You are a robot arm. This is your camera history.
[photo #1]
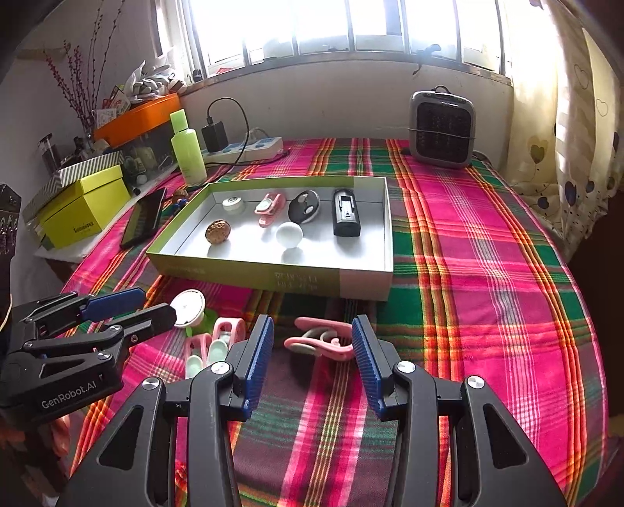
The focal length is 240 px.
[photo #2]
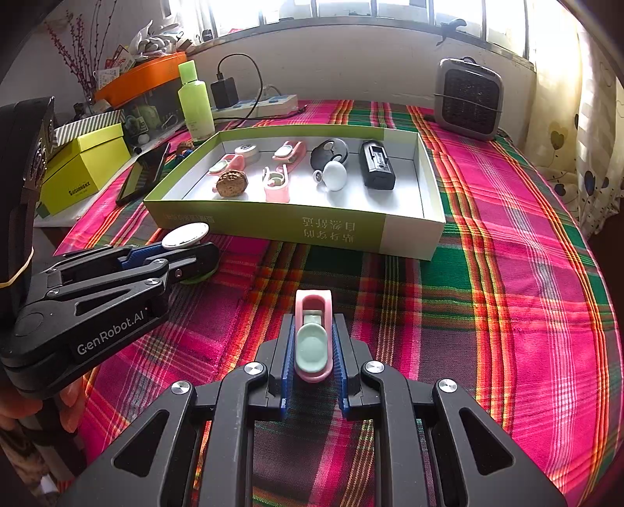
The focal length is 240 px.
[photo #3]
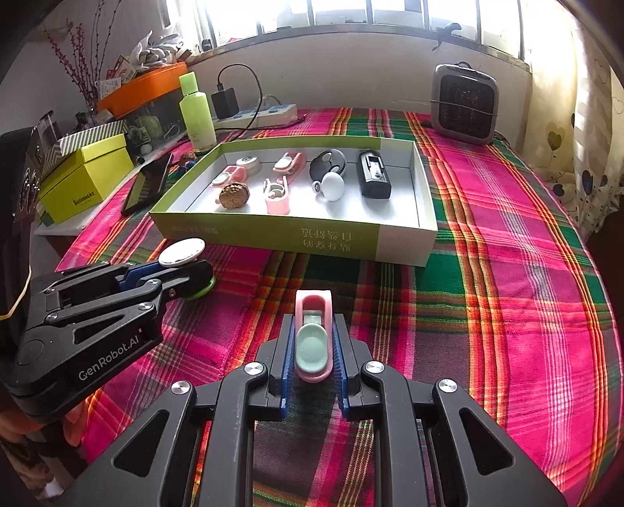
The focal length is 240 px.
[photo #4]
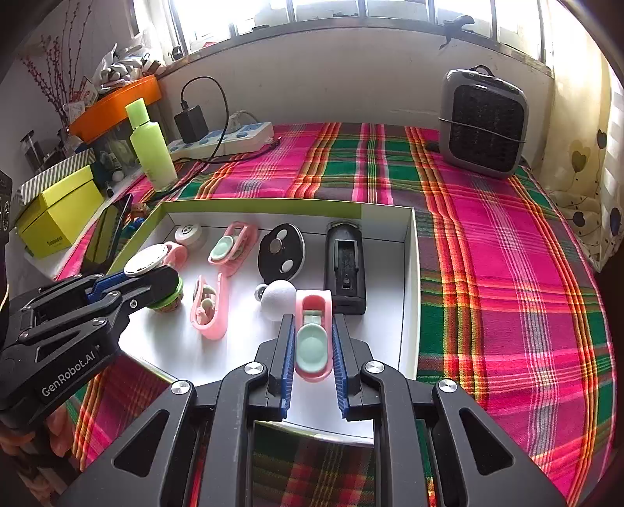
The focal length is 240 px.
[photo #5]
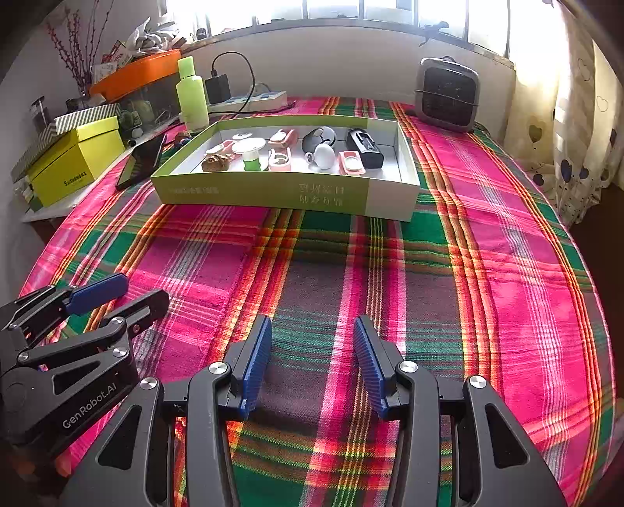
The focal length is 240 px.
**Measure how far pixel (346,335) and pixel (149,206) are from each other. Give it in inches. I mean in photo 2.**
7.7

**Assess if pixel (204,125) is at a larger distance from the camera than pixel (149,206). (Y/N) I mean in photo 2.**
Y

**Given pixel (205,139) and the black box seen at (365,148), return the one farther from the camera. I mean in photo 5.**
pixel (205,139)

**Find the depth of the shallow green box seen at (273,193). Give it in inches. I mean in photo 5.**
7.2

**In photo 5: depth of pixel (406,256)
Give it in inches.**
6.1

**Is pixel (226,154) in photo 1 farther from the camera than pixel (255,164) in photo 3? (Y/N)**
Y

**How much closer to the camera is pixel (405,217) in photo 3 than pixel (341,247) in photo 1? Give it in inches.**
1.6

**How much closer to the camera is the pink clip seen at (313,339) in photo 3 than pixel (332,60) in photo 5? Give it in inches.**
13.5

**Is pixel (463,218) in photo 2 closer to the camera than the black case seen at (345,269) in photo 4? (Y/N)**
N

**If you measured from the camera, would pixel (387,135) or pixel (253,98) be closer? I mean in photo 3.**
pixel (387,135)

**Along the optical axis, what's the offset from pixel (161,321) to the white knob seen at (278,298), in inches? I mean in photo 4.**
-0.9

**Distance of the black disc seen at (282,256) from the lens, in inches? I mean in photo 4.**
6.4

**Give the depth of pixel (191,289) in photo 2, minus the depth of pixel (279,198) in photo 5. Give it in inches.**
-1.2

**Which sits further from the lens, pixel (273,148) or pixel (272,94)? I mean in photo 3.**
pixel (272,94)

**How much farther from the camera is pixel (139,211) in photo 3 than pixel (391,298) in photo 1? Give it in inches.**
3.4

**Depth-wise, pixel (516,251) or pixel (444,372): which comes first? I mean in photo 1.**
pixel (444,372)

